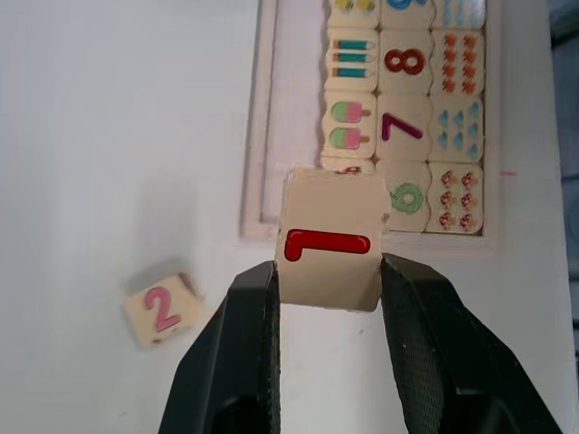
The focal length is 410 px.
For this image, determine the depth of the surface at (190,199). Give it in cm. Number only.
21.1
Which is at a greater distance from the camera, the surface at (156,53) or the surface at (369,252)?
surface at (156,53)
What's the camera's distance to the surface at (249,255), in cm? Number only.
20.6
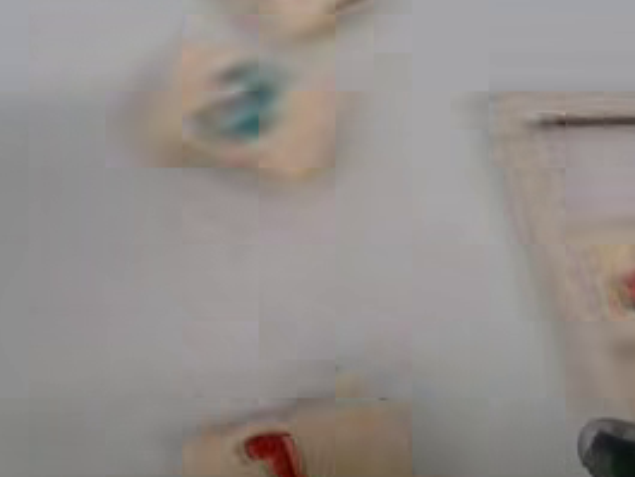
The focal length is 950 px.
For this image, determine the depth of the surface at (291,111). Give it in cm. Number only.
19.1
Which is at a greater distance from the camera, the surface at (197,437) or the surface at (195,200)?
surface at (195,200)
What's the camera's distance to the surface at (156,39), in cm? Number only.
19.5
